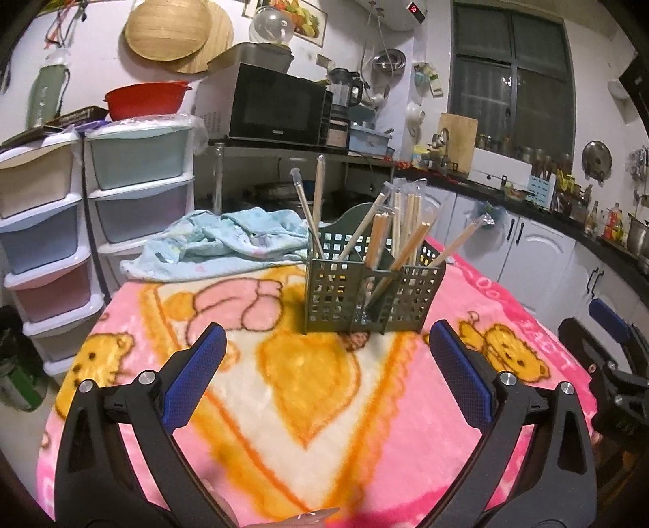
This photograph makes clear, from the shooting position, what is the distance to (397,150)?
5.606ft

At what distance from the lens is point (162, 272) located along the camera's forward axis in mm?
372

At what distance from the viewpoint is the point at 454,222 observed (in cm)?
134.7

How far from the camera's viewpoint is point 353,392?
238 millimetres

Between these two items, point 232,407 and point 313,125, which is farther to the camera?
point 313,125

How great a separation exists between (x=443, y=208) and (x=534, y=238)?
1.976 ft

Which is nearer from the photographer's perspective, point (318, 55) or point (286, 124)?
point (286, 124)

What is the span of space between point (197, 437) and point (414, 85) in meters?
2.213

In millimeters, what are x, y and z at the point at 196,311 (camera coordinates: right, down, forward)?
(-181, 75, 319)

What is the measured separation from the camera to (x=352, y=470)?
0.155 metres

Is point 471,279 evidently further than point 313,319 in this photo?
Yes

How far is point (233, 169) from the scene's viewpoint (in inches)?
42.58

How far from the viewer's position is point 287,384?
0.238 meters

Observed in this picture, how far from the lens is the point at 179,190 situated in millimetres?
647

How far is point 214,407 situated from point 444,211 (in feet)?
4.936

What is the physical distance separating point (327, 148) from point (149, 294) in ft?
3.088

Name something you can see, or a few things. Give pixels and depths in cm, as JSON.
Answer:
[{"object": "green caddy", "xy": [365, 293], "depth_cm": 30.7}, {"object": "crumpled blue cloth", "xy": [219, 240], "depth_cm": 46.0}]

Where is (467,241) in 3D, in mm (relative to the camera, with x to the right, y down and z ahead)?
(860, -104, 1323)
